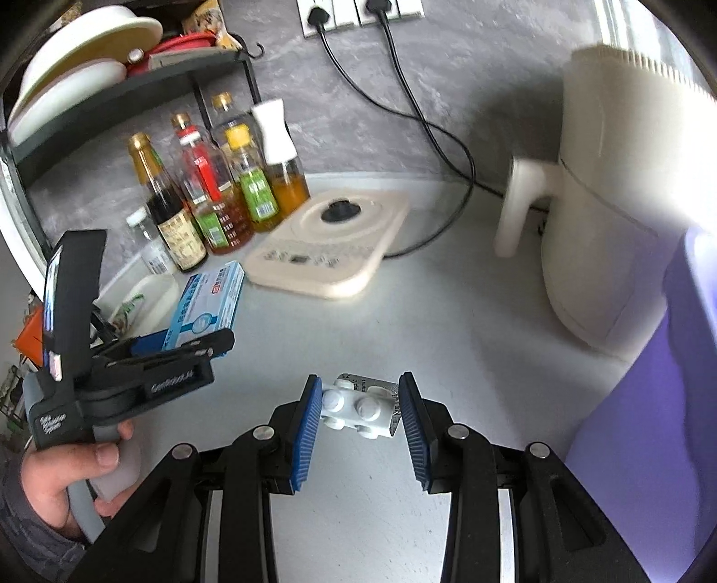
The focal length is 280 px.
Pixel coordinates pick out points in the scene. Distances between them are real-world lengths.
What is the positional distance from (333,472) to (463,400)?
0.111m

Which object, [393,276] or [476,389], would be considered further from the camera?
[393,276]

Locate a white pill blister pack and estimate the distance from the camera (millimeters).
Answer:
(359,408), 115 millimeters

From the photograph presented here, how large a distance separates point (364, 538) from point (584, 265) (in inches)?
10.23

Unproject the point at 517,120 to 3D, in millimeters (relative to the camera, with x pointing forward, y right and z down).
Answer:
(270, 205, -227)

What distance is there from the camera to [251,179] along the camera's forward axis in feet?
1.273

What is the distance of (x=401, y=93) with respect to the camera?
0.313 meters

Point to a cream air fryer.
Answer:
(622, 215)

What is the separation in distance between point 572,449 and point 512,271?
0.675 feet

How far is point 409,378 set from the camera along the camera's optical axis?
0.108 meters

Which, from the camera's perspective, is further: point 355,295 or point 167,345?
point 355,295

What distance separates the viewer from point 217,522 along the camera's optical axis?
13.8cm

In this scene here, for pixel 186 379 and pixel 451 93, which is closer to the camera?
pixel 186 379

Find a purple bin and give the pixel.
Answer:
[654, 429]

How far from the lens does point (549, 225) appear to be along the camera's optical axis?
0.790 ft

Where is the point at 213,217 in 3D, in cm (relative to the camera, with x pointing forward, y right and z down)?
(37.4, -21.9, -11.5)

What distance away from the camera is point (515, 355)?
0.693ft

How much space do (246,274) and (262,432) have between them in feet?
0.934

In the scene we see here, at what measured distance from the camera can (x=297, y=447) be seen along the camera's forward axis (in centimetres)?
7.1

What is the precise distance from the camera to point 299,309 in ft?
0.976
